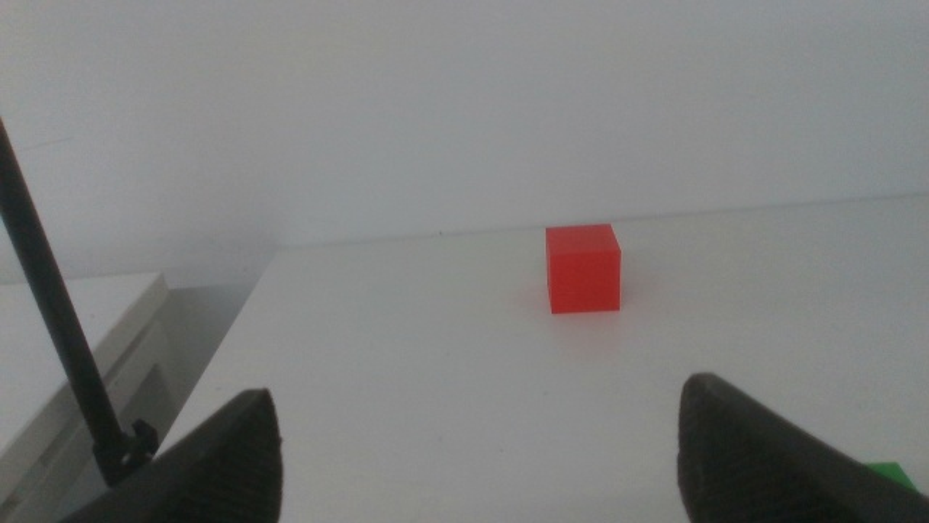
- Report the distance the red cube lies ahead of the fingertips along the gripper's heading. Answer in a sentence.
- Projected onto the approach axis, the distance from the fingertips to the red cube comes to 37 cm.
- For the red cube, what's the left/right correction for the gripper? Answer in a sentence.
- To line the gripper up with the red cube, it needs to move 9 cm right.
